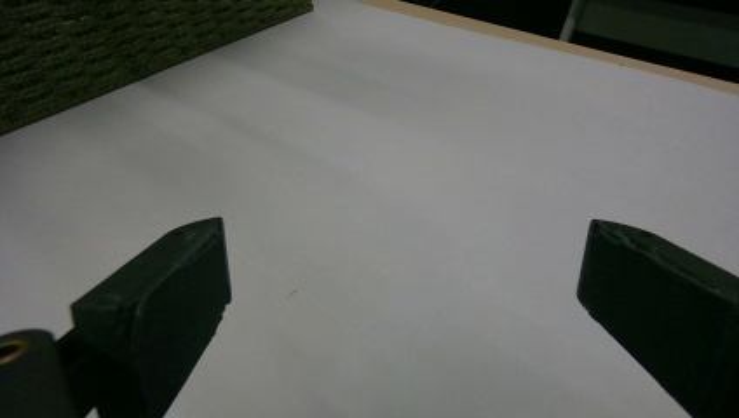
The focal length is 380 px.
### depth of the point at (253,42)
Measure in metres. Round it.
0.41 m.

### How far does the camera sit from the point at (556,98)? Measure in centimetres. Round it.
33 cm.

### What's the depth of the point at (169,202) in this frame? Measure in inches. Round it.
9 in.

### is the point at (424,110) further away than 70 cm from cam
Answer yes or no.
No.

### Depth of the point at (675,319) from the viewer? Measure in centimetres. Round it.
7 cm.

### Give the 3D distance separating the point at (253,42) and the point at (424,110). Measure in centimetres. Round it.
22 cm.

